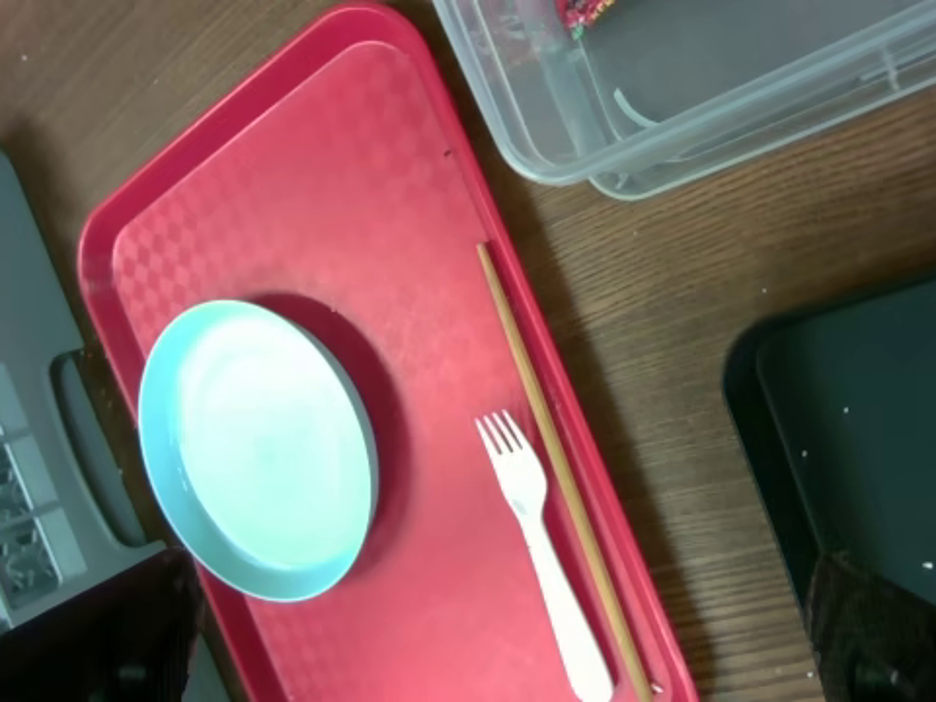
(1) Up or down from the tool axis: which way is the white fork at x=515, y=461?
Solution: down
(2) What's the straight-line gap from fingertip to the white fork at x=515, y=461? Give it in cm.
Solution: 22
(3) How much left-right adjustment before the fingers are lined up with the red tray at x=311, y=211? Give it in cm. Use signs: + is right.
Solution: -11
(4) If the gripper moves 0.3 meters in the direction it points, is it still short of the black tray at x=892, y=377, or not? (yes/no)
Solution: no
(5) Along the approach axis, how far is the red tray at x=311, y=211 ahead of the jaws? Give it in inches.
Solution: 11
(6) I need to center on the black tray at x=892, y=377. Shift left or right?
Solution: right
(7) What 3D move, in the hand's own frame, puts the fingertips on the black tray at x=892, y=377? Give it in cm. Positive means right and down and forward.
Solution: (15, 4, 15)
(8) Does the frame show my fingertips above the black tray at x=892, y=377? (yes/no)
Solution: no
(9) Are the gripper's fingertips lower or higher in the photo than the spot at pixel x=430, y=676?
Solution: higher
